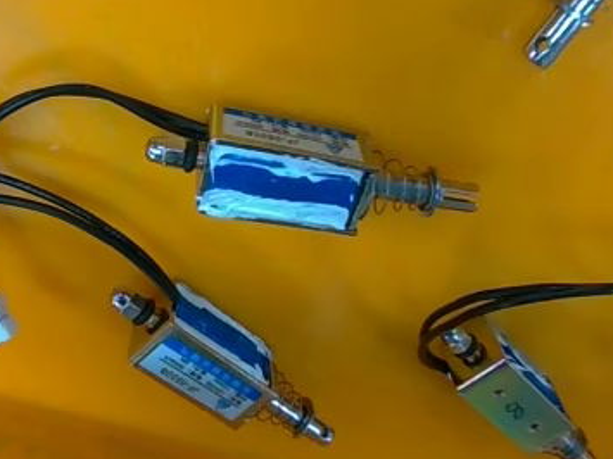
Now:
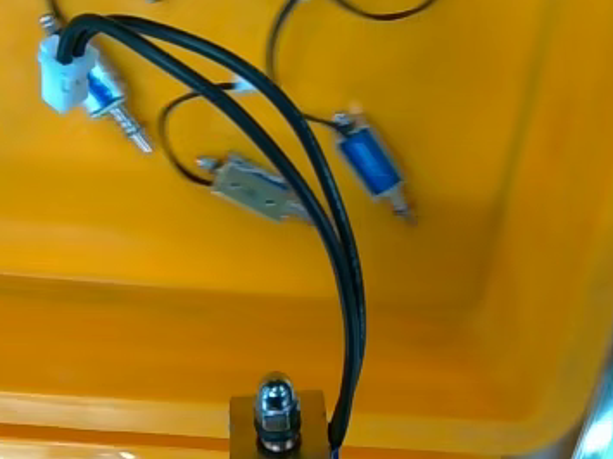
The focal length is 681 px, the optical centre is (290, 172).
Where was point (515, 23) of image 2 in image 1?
out of view
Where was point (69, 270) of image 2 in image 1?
[136, 419]
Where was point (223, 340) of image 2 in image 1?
out of view
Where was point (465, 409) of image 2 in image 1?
out of view
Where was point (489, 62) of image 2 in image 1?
out of view
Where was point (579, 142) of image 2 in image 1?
out of view
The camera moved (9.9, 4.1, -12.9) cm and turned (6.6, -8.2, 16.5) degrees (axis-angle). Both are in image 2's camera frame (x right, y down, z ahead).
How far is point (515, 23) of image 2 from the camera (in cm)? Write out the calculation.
In image 1: out of view, so can't triangulate
Estimated depth ~ 25.5 cm
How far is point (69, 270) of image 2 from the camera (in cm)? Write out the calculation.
In image 1: (136, 419)
Lens distortion: small
Corrected for the turn = (136, 419) rotated by (-6.6, 8.2, -16.5) degrees = (319, 528)
Parallax in y = 528 - 270 = 258 px
Pixels from centre = 528 - 172 = 356 px
Depth = (focal length * move down - pixels from centre * move ahead) / parallax = (681 * 4.1 - 356 * (-12.9)) / 258 = (2792.1 - (-4592.4)) / 258 = 7384.5 / 258 = 28.6 cm
